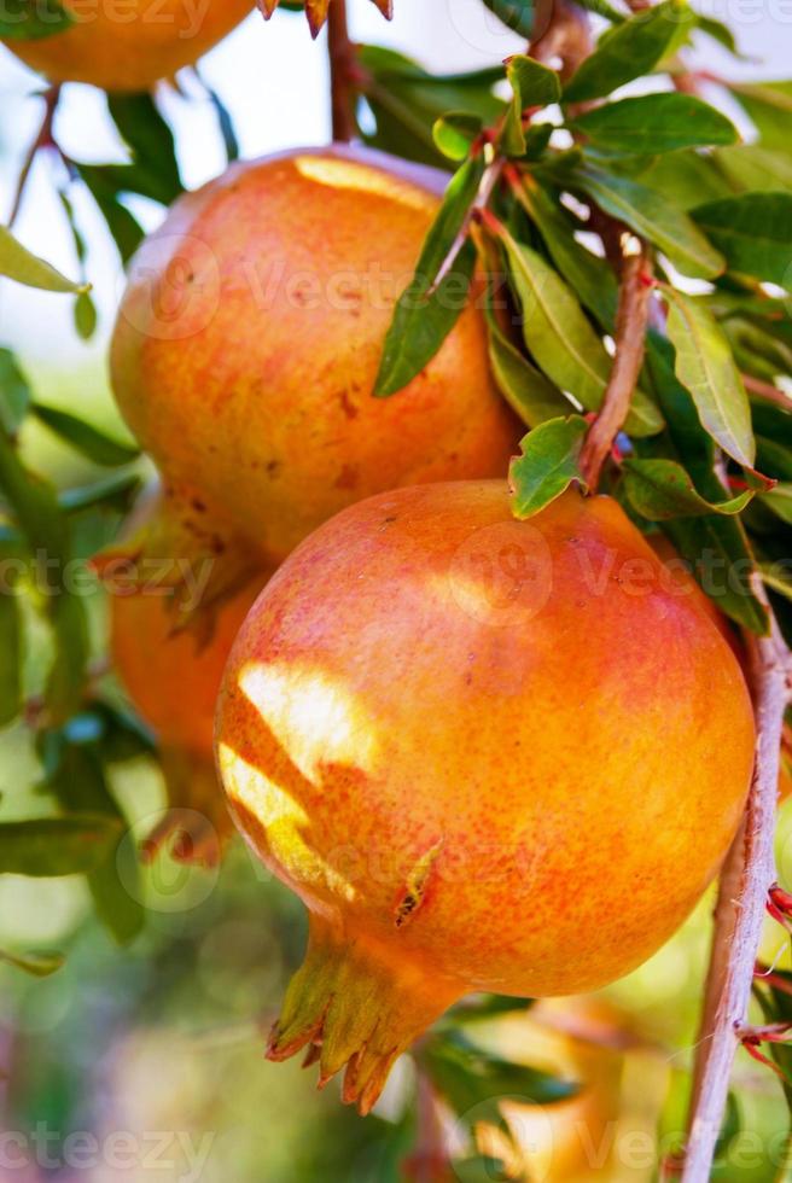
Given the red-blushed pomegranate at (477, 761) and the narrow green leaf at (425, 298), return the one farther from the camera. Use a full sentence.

For the red-blushed pomegranate at (477, 761) versus the narrow green leaf at (425, 298), the deeper object is the narrow green leaf.

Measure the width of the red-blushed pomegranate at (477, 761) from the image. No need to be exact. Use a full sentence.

Width-wise, the red-blushed pomegranate at (477, 761) comes in at 0.08 metres.

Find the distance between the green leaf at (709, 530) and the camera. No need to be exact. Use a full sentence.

The estimated depth of the green leaf at (709, 530) from the camera is 0.37 metres.

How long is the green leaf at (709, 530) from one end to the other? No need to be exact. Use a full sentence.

Based on the photo, the length of the green leaf at (709, 530) is estimated at 0.05 metres.

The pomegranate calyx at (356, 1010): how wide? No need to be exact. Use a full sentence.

The pomegranate calyx at (356, 1010) has a width of 0.03 metres.

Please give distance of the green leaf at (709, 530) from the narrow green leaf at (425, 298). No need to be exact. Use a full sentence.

The distance separating the green leaf at (709, 530) and the narrow green leaf at (425, 298) is roughly 0.06 metres.

